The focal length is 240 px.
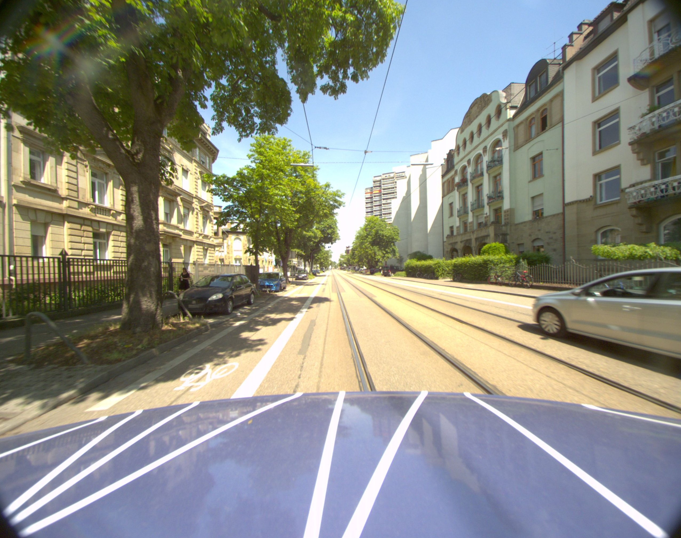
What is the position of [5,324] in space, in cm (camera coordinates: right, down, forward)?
(-885, 147, 650)

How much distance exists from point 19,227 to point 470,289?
24329 mm

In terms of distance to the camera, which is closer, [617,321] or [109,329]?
[617,321]

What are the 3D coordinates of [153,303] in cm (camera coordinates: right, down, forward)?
(-432, 80, 565)

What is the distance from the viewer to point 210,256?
28.8m

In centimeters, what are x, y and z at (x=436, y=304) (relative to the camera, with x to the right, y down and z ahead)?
(410, 152, 1030)

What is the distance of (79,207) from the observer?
14.1 m

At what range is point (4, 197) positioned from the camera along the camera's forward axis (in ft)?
35.9

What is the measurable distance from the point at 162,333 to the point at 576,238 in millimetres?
23998

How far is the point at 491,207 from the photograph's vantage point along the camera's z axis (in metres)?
25.8

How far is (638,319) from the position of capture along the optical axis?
11.6 ft

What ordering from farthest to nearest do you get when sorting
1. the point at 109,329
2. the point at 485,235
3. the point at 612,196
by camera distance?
the point at 485,235
the point at 612,196
the point at 109,329

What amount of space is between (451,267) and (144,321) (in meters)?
26.3

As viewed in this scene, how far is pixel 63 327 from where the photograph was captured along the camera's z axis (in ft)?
23.6

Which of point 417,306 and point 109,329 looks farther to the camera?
point 417,306

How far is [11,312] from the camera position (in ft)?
22.8

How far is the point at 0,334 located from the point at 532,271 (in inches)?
1004

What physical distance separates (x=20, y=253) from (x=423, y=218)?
5252cm

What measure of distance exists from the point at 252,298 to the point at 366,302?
17.5 feet

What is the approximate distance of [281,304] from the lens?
12.2m

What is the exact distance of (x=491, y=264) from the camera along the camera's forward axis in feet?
57.6

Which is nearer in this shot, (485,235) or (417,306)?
(417,306)

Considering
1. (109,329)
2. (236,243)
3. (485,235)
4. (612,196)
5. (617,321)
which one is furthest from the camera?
(236,243)
